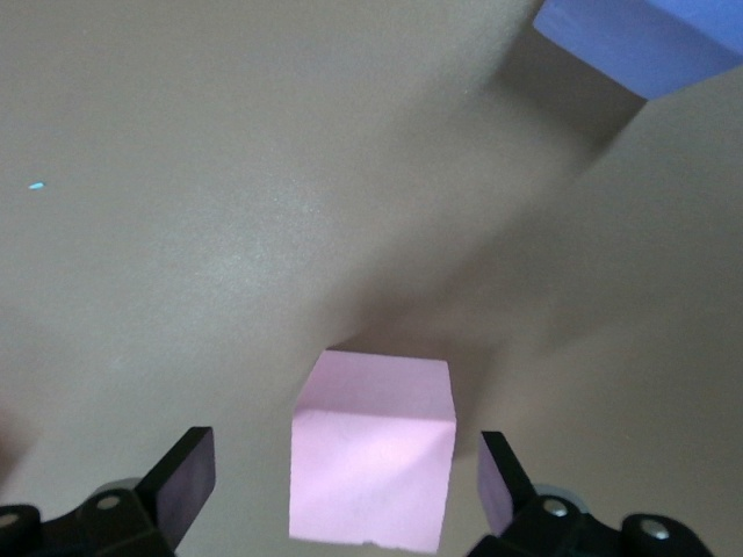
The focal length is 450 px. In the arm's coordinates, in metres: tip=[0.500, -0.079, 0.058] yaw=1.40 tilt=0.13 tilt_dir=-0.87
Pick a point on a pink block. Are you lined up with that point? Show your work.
Pink block: pixel (375, 420)
Where the gripper would land: (350, 441)
Gap right in the picture ≈ 0.011 m
Gap up in the picture ≈ 0.009 m
Picture right, in the arm's axes = (cos(yaw), sin(yaw)) = (cos(1.40), sin(1.40)) = (0.170, 0.985)
Picture up, in the arm's axes = (-sin(yaw), cos(yaw)) = (-0.985, 0.170)
Move = gap right · picture right + gap up · picture up = 0.011 · (0.170, 0.985) + 0.009 · (-0.985, 0.170) = (-0.007, 0.012) m
Goal = tip + move = (0.500, -0.079) + (-0.007, 0.012) = (0.493, -0.067) m
Distance to move = √((-0.007)² + 0.012²) = 0.014 m
Lined up (within 0.02 m)? 0.014 < 0.02, so yes
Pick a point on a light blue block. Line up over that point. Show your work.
Light blue block: pixel (656, 46)
Where the gripper would land: (350, 441)
Gap right in the picture ≈ 0.109 m
Gap up in the picture ≈ 0.142 m
Picture right, in the arm's axes = (cos(yaw), sin(yaw)) = (cos(1.40), sin(1.40)) = (0.170, 0.985)
Picture up, in the arm's axes = (-sin(yaw), cos(yaw)) = (-0.985, 0.170)
Move = gap right · picture right + gap up · picture up = 0.109 · (0.170, 0.985) + 0.142 · (-0.985, 0.170) = (-0.121, 0.132) m
Goal = tip + move = (0.500, -0.079) + (-0.121, 0.132) = (0.379, 0.053) m
Distance to move = √((-0.121)² + 0.132²) = 0.179 m
Already lined up (within 0.02 m)? 0.179 ≥ 0.02, so no
